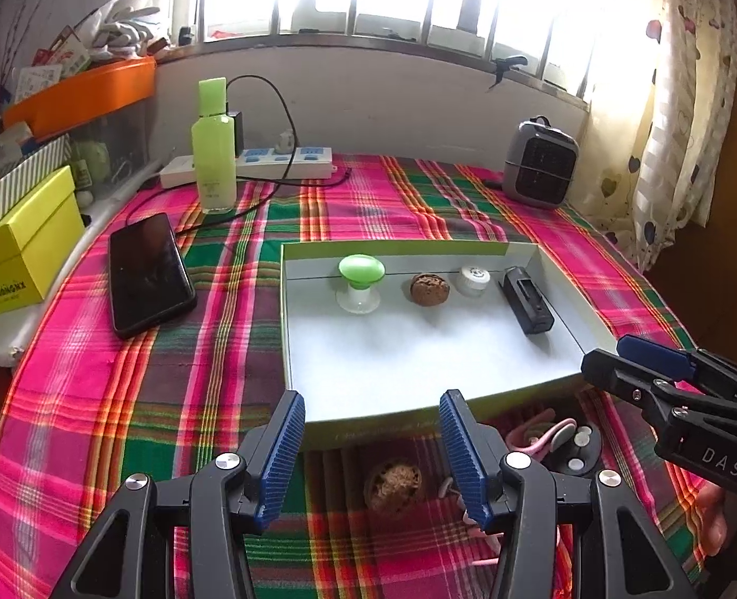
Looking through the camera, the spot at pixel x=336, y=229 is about 32.1 cm away.
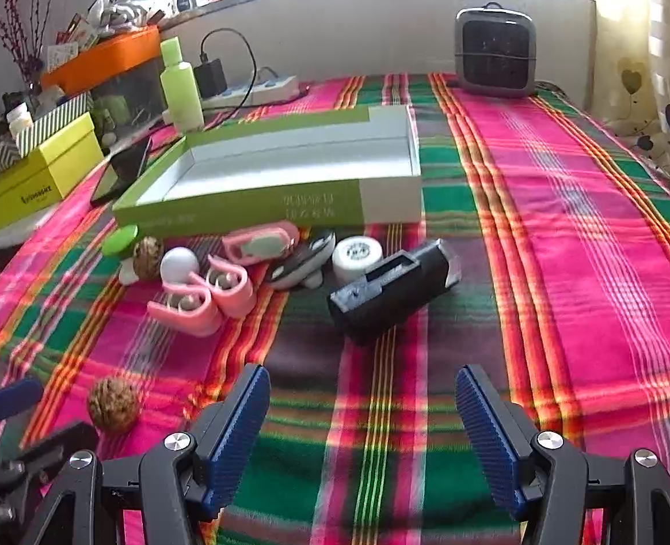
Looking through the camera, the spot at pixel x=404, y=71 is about 62.4 cm away.
